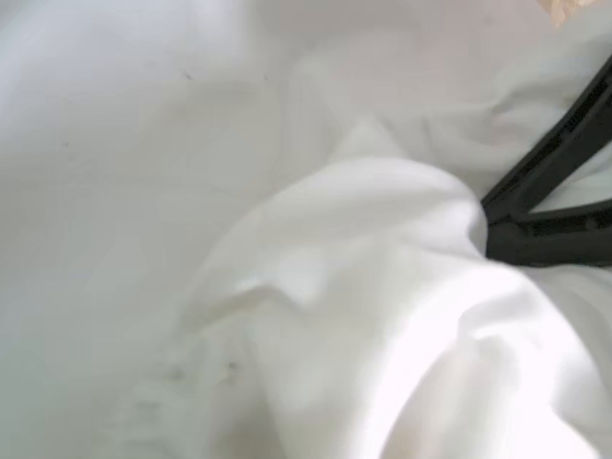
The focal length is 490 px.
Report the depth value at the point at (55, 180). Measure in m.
0.175
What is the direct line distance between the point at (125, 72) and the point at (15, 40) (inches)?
1.1
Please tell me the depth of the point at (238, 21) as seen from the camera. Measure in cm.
18.1
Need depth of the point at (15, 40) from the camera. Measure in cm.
16.9
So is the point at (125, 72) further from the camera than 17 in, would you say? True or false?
false
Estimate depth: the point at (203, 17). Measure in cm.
17.8
